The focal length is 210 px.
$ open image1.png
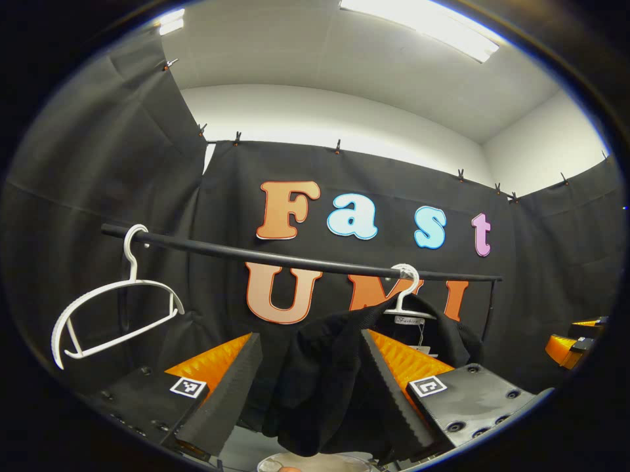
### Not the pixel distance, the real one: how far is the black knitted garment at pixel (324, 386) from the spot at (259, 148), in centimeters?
122.0 cm

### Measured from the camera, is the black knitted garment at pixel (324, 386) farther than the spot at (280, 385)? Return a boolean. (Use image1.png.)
False

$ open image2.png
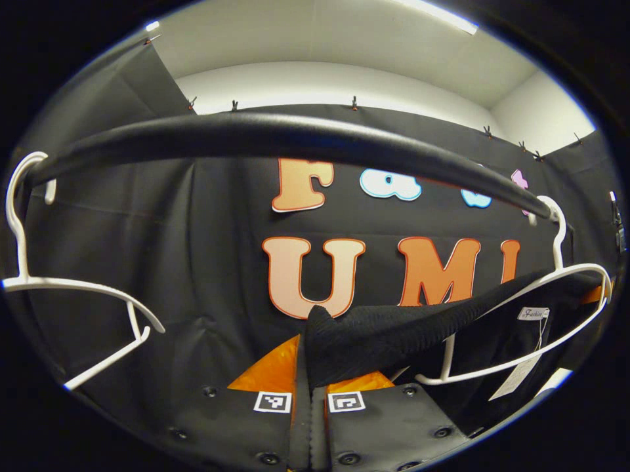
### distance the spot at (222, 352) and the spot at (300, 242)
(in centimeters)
55.0 cm

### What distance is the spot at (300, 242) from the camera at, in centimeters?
66.2 cm

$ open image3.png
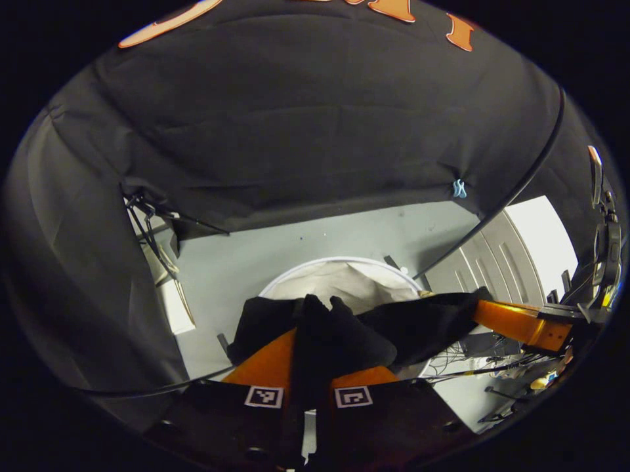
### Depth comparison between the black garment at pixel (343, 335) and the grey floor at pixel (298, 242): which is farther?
The grey floor

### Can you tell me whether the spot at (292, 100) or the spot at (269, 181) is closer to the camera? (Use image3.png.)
The spot at (292, 100)

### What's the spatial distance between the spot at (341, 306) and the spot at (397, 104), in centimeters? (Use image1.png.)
238.9 cm

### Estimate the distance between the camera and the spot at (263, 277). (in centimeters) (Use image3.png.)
87.2 cm

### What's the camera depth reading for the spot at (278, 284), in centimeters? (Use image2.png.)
66.0 cm

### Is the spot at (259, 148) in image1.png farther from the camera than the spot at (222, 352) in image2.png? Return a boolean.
True

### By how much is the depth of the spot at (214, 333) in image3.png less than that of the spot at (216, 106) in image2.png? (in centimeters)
16.3 cm

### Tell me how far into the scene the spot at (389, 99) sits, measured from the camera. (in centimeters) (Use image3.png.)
49.6 cm

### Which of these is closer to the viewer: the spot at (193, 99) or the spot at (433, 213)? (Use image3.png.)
The spot at (193, 99)

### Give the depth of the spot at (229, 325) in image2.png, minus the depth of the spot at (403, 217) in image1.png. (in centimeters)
-26.0 cm

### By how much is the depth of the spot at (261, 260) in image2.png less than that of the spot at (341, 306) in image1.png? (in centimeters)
11.7 cm

